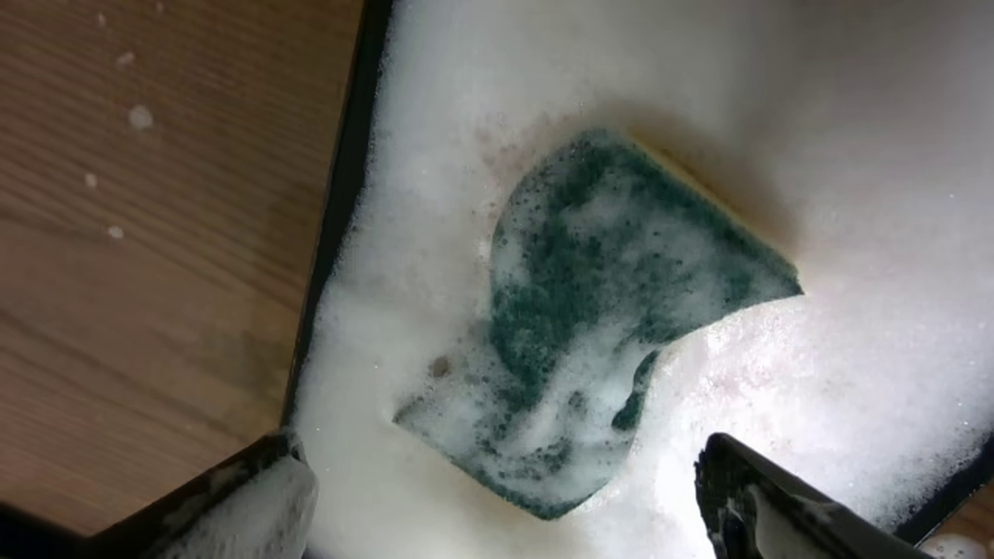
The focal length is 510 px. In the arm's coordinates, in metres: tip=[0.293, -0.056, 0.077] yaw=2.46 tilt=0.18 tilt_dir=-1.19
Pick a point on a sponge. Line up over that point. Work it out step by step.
Sponge: at (622, 311)
Spot straight below the gripper: (535, 296)
Gap right in the picture ≈ 0.029 m
Gap up in the picture ≈ -0.002 m
Picture right, in the arm's axes = (cos(yaw), sin(yaw)) = (cos(2.46), sin(2.46)) = (-0.777, 0.630)
Picture up, in the arm's axes = (-sin(yaw), cos(yaw)) = (-0.630, -0.777)
Move = gap right × picture right + gap up × picture up = 0.029 × (-0.777, 0.630) + (-0.002) × (-0.630, -0.777) = (-0.021, 0.020) m
Target = tip + move = (0.293, -0.056) + (-0.021, 0.020) = (0.272, -0.036) m
Distance to move = √((-0.021)² + 0.020²) = 0.029 m
Lined up to begin with (within 0.02 m)? 0.029 ≥ 0.02, so no
